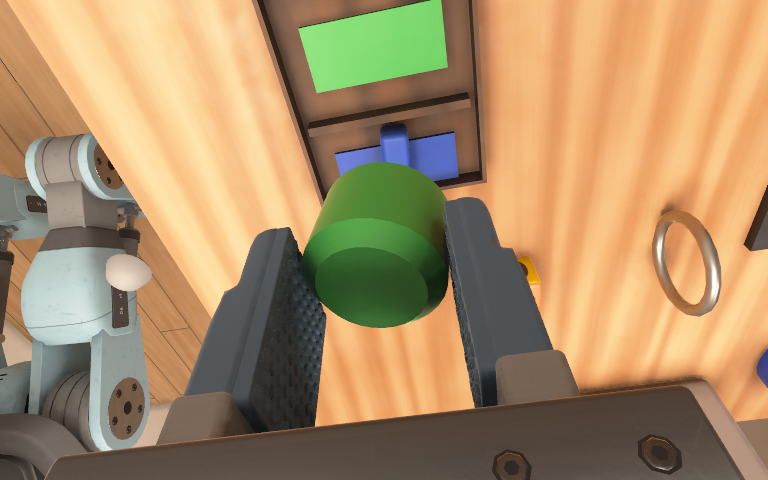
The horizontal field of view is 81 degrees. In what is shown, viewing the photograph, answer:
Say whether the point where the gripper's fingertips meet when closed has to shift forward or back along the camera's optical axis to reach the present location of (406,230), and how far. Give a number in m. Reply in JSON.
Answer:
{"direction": "back", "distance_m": 0.021}

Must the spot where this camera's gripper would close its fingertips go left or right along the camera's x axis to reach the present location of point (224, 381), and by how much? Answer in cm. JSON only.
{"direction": "left", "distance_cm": 2.8}

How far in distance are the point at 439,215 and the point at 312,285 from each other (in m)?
0.039

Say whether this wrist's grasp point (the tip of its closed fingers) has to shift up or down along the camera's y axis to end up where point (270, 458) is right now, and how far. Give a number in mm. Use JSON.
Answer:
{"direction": "down", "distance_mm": 24}

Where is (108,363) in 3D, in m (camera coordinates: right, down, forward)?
(-0.483, 0.217, 0.795)

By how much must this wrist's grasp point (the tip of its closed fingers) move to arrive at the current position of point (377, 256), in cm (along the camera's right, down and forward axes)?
(0.0, -0.3, -2.1)

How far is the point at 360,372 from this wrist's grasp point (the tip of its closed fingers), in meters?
0.430

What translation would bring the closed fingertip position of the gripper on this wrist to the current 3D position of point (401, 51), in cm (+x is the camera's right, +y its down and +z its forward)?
(1.3, -13.0, 16.3)

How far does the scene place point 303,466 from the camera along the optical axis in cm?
6.2

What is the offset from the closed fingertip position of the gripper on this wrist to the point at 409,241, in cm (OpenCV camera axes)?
(0.8, -0.7, -2.1)

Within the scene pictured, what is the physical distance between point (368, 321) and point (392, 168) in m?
0.043

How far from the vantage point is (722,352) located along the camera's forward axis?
0.524m

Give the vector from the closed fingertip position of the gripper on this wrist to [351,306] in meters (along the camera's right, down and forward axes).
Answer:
(-0.007, 0.011, -0.007)

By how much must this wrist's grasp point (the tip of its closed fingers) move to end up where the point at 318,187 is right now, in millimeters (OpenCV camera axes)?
(-49, -47, 215)

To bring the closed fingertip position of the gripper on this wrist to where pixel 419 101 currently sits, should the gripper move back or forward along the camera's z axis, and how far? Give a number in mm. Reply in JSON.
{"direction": "forward", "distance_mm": 188}

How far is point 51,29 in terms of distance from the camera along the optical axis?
0.962ft

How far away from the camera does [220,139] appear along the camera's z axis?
344mm

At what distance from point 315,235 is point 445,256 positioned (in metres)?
0.034

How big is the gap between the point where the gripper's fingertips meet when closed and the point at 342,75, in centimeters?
21.0

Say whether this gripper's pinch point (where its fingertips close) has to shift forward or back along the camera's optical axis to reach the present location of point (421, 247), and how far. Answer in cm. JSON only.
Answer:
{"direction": "back", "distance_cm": 2.0}
